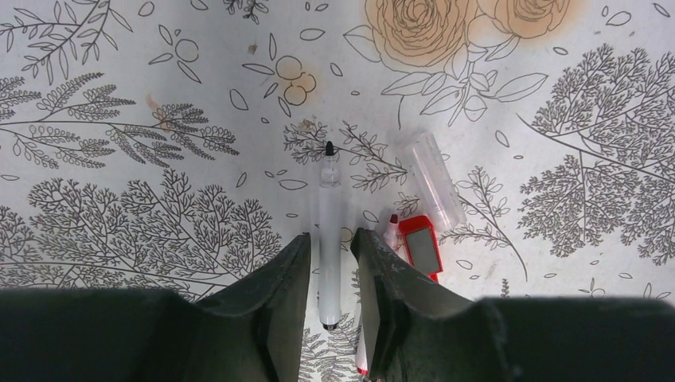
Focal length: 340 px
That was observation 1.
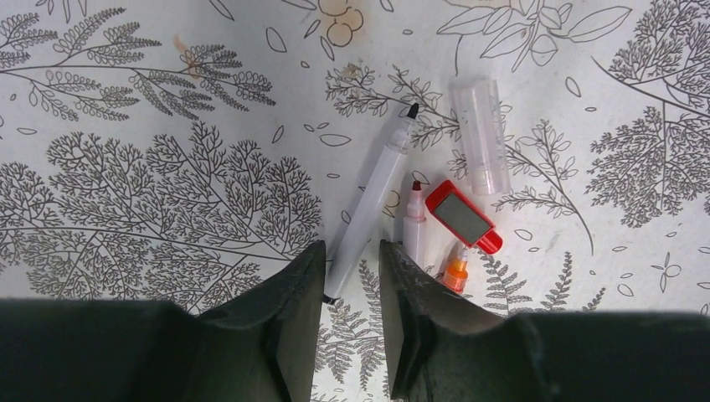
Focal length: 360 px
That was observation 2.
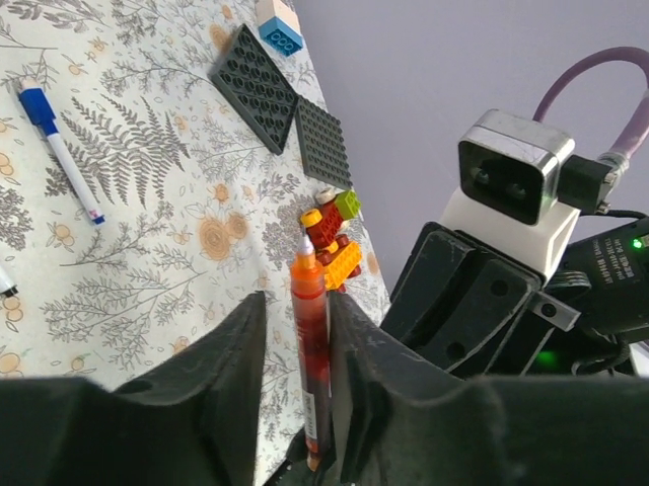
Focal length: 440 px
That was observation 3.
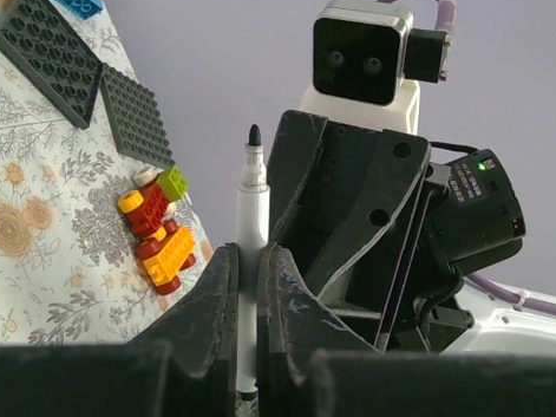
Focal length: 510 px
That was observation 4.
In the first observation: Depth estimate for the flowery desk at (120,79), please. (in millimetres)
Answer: 125
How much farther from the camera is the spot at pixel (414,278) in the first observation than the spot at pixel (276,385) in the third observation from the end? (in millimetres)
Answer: 24
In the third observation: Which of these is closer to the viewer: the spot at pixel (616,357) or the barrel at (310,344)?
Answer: barrel at (310,344)
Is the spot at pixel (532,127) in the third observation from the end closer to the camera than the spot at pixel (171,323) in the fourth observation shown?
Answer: No
